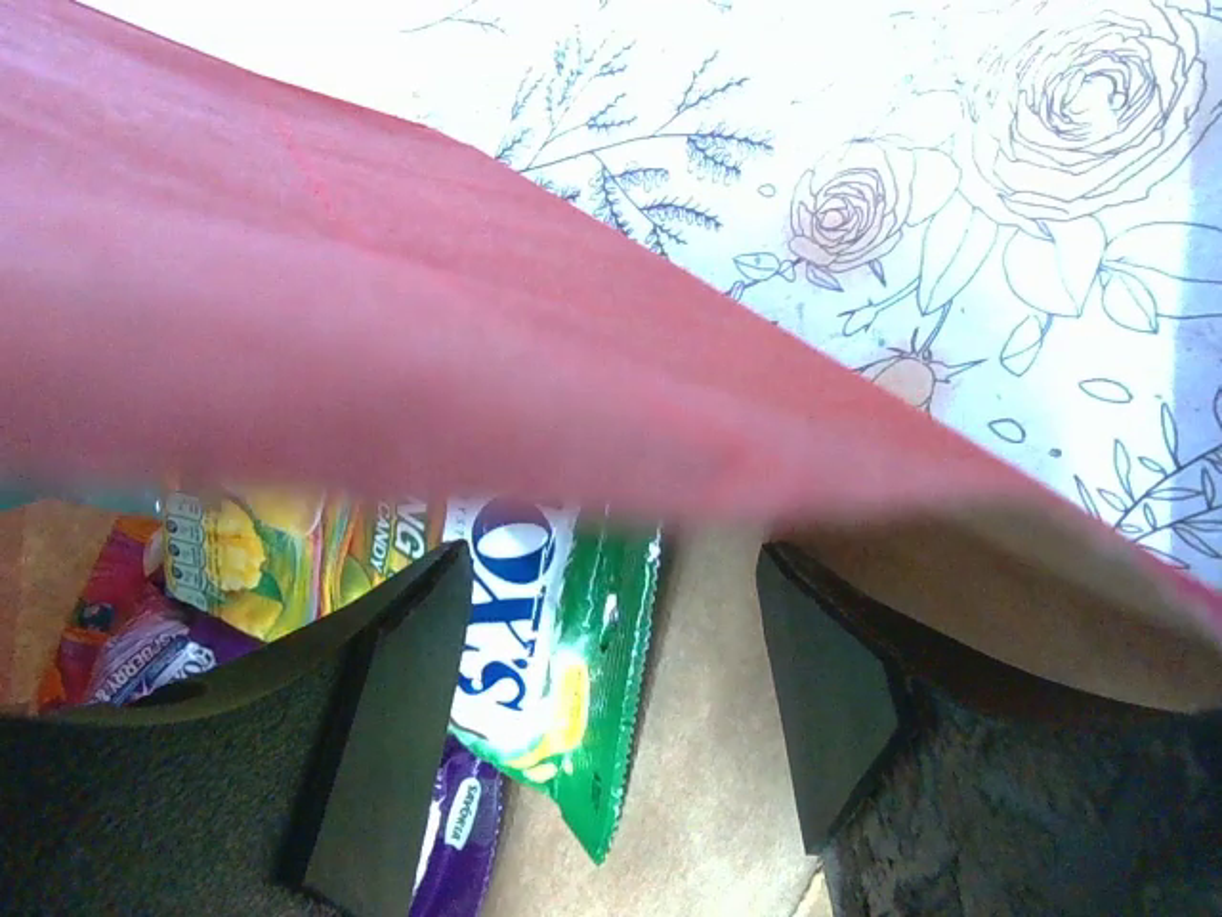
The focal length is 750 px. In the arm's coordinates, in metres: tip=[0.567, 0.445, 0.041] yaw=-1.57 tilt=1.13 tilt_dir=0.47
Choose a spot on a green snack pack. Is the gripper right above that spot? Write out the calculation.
Green snack pack: pixel (566, 581)
Spot straight below the gripper: (658, 558)
Error right in the picture: about -0.022 m
Error up in the picture: about -0.006 m
Picture right, in the arm's axes = (cos(yaw), sin(yaw)) = (cos(-1.57), sin(-1.57)) = (0.001, -1.000)
Picture up, in the arm's axes = (-sin(yaw), cos(yaw)) = (1.000, 0.001)
Move = error right * picture right + error up * picture up = -0.022 * (0.001, -1.000) + (-0.006) * (1.000, 0.001) = (-0.006, 0.022) m
Goal = tip + move = (0.567, 0.445) + (-0.006, 0.022) = (0.561, 0.467) m
Distance to move = sqrt((-0.006)^2 + 0.022^2) = 0.023 m
Lined up (within 0.02 m)? 0.023 >= 0.02, so no
